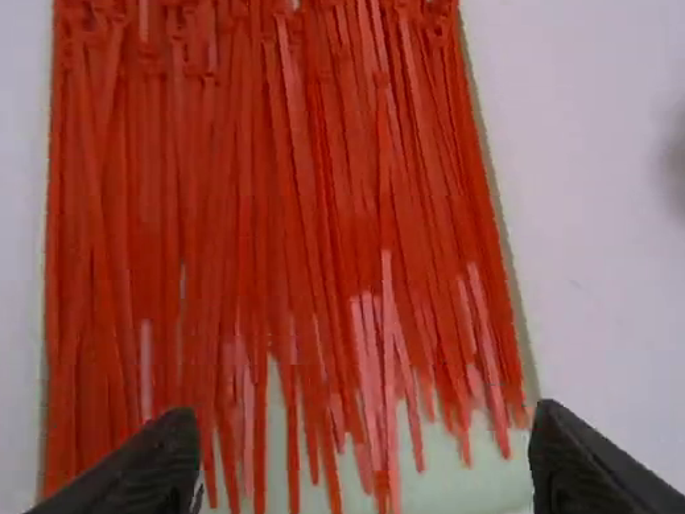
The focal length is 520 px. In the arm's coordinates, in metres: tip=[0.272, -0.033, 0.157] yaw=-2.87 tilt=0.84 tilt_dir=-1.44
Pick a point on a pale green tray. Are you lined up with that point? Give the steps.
Pale green tray: pixel (463, 502)
Spot straight below the gripper: (309, 438)
Offset right in the picture ≈ 0.086 m
Offset up in the picture ≈ -0.033 m
Picture right, in the arm's axes = (cos(yaw), sin(yaw)) = (cos(-2.87), sin(-2.87)) = (-0.963, -0.268)
Picture up, in the arm's axes = (-sin(yaw), cos(yaw)) = (0.268, -0.963)
Move = offset right · picture right + offset up · picture up = 0.086 · (-0.963, -0.268) + (-0.033) · (0.268, -0.963) = (-0.092, 0.009) m
Target = tip + move = (0.272, -0.033) + (-0.092, 0.009) = (0.180, -0.024) m
Distance to move = √((-0.092)² + 0.009²) = 0.092 m
Lined up (within 0.02 m)? 0.092 ≥ 0.02, so no
